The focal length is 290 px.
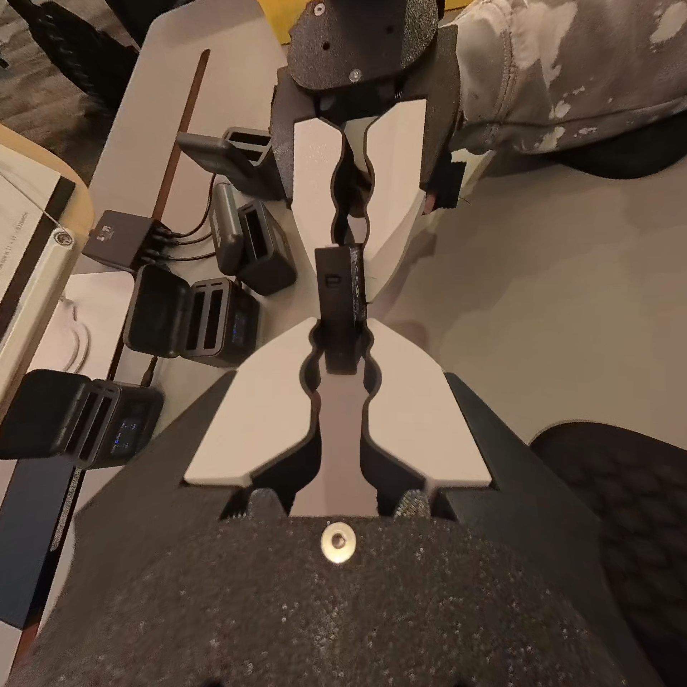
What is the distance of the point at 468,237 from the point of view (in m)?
0.26

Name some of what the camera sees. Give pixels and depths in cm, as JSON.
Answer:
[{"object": "sleeve", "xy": [576, 74], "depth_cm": 19.8}, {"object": "small black power box", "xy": [119, 239], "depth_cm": 36.1}]

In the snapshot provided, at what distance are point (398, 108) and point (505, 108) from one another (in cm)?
13.3

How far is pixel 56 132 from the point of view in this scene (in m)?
2.03

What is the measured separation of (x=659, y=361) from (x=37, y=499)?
1.936 ft

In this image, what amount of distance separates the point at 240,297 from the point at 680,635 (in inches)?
14.14

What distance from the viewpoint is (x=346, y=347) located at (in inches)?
5.04

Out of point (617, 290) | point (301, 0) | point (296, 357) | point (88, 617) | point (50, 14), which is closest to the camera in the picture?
point (88, 617)

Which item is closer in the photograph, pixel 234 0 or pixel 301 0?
pixel 301 0

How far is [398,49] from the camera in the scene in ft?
0.42

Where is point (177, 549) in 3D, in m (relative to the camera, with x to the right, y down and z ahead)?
(-0.027, 0.034, 0.048)

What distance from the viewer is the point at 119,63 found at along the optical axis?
1729 millimetres

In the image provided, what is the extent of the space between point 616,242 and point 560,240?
3.8 cm

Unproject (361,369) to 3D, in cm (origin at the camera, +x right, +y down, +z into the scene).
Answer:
(1.6, 2.3, 25.6)

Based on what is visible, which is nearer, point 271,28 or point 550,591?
point 550,591

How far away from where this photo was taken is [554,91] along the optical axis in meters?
0.20

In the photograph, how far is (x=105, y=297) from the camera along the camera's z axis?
0.37 meters

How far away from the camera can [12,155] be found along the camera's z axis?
0.24 metres
